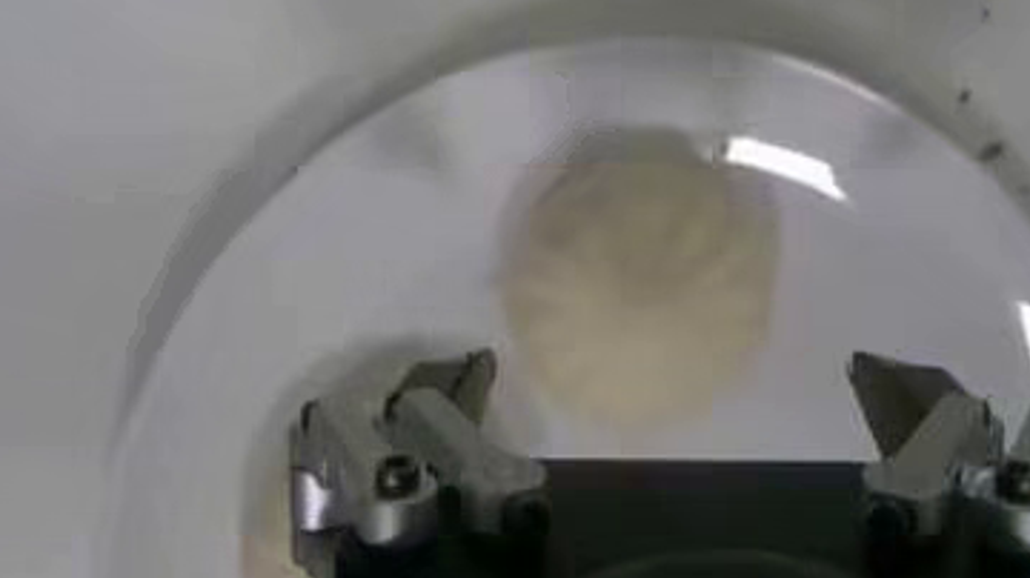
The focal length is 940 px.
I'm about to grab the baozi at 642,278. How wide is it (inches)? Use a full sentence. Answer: The estimated width of the baozi at 642,278 is 3 inches.
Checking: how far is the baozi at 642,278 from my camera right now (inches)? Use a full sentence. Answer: The baozi at 642,278 is at a depth of 11 inches.
